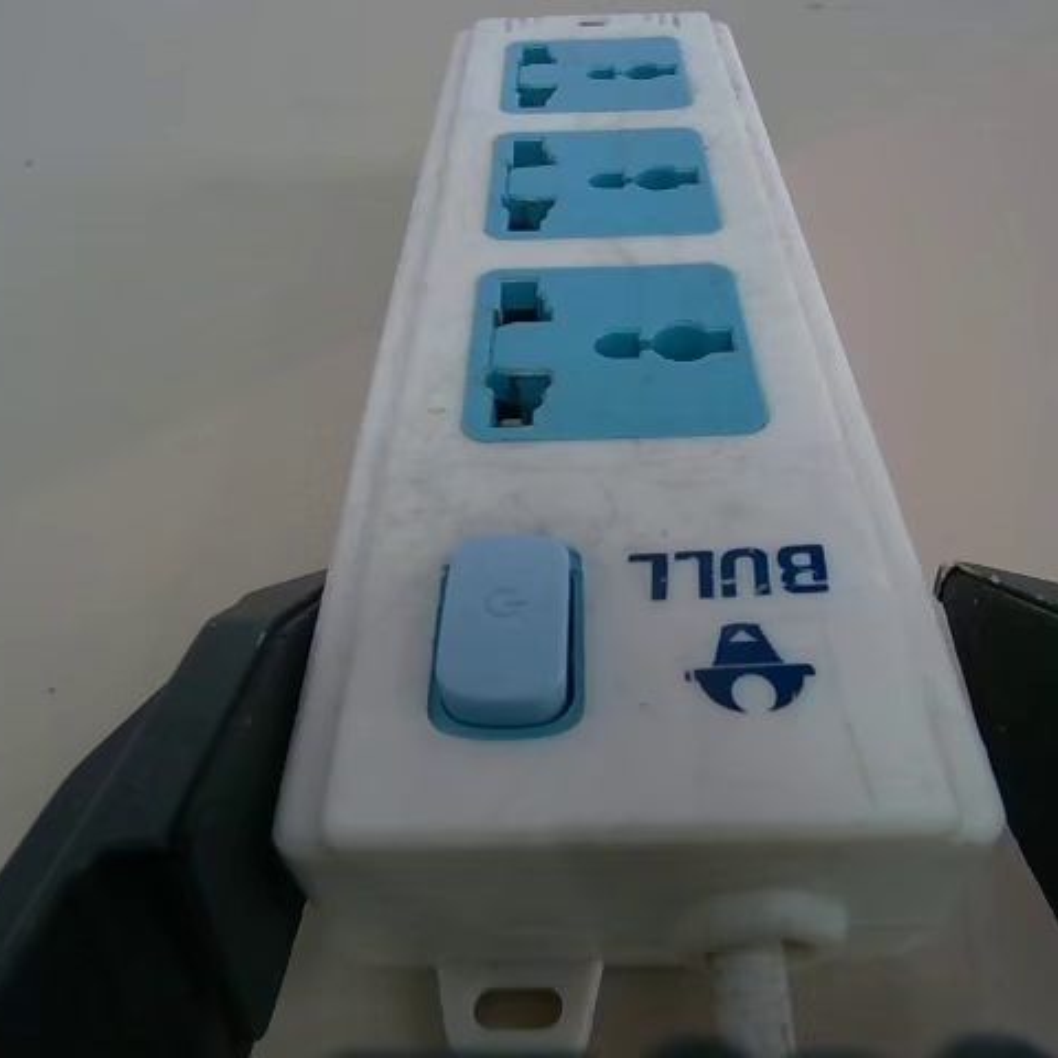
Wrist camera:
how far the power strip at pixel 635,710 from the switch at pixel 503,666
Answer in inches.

Approx. 0.4 in

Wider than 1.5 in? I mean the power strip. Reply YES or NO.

YES

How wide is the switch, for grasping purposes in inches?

Approx. 0.4 in

